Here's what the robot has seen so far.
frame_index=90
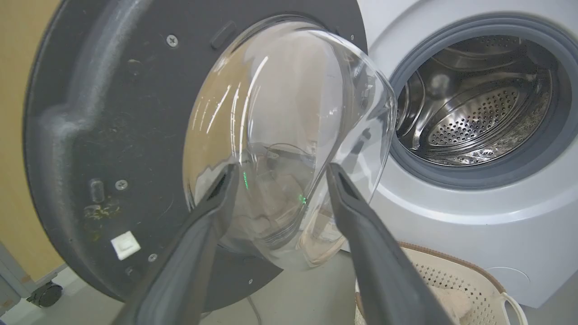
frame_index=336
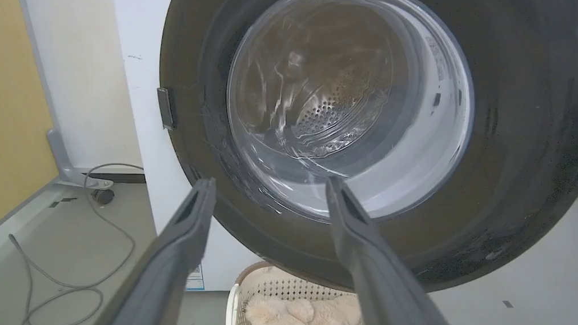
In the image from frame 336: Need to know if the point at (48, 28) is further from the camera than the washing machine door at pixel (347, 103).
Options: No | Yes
Yes
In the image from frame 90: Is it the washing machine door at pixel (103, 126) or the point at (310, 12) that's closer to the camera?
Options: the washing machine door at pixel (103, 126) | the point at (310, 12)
the washing machine door at pixel (103, 126)
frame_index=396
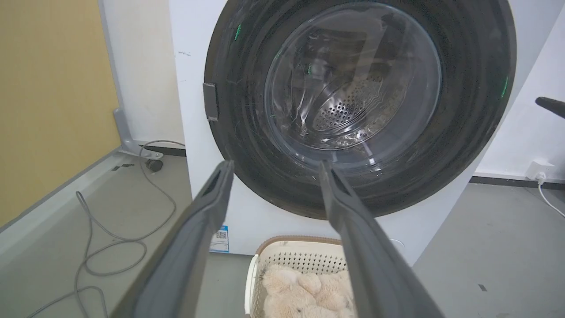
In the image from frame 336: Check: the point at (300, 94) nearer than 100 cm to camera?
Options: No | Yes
Yes
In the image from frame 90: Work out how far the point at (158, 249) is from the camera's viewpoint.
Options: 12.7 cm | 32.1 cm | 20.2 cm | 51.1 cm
20.2 cm
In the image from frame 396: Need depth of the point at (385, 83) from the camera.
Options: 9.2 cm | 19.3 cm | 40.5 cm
40.5 cm
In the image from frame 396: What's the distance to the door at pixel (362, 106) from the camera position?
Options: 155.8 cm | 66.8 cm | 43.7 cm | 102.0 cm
43.7 cm
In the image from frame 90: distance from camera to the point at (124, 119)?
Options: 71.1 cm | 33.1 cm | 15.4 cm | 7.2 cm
15.4 cm
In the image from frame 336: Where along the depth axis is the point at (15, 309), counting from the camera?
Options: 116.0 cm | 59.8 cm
59.8 cm
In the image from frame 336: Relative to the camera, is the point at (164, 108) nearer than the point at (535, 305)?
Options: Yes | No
Yes
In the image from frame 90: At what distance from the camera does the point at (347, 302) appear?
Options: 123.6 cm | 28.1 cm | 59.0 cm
59.0 cm
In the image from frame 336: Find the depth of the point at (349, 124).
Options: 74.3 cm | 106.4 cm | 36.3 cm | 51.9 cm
51.9 cm
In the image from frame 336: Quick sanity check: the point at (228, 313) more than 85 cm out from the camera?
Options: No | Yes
No
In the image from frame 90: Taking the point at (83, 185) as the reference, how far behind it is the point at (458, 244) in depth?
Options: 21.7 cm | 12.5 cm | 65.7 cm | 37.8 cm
37.8 cm
